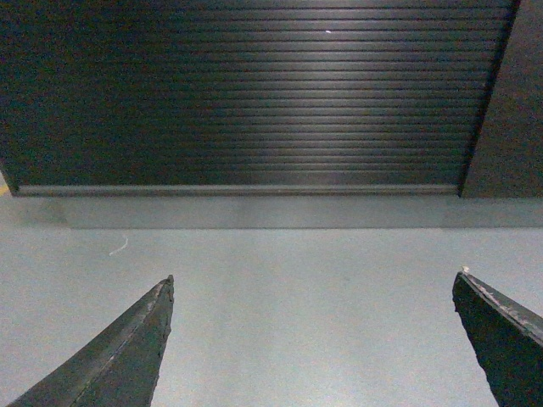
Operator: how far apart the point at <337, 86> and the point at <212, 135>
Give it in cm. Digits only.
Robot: 35.6
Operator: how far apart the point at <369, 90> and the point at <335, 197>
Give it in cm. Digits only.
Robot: 33.6
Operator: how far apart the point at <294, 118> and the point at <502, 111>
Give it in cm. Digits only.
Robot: 53.5
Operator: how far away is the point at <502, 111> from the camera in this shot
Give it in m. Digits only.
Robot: 0.872
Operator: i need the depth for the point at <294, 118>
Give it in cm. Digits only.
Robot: 91.4
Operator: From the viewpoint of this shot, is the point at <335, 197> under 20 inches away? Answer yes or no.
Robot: no
